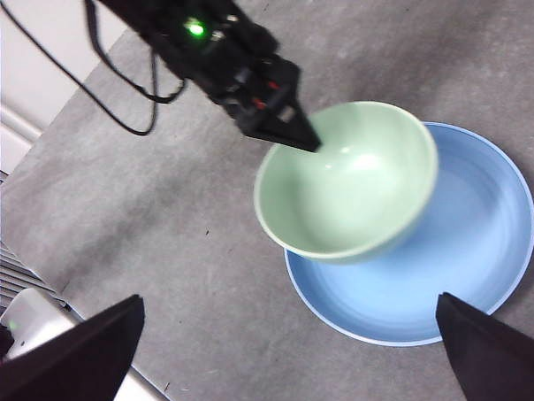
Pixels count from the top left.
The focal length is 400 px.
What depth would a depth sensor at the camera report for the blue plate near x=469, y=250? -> about 31.1 cm
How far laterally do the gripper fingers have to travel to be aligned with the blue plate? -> right by 13.9 cm
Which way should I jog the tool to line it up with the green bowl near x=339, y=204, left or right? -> right
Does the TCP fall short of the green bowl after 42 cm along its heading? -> no
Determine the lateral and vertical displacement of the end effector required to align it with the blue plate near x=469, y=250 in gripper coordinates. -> right by 13.9 cm, down by 6.9 cm
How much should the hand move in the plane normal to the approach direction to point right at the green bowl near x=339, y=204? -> right by 4.1 cm, down by 4.4 cm
